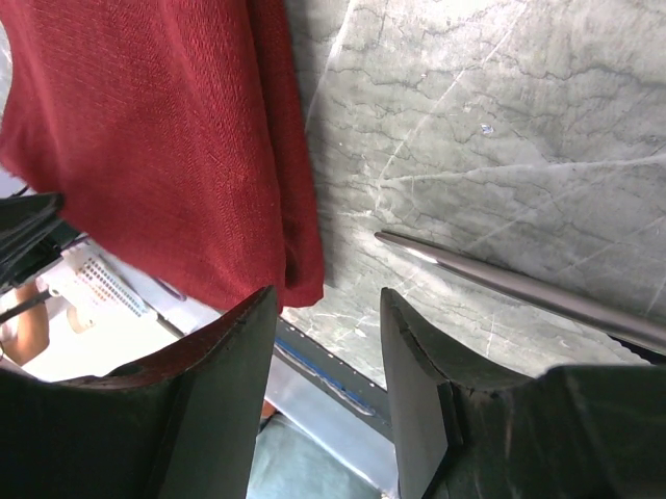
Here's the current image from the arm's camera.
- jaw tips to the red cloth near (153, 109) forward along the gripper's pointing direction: 8 centimeters
